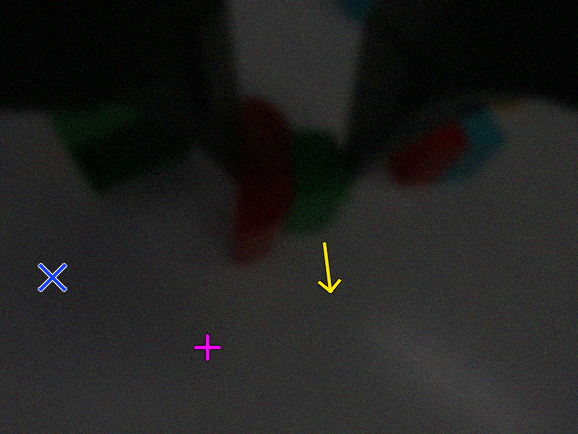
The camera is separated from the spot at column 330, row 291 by one hundred forty-six millimetres.
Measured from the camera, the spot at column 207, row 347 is one hundred thirty-one millimetres away.
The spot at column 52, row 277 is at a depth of one hundred thirty-five millimetres.
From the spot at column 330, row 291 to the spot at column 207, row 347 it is fifty-three millimetres.
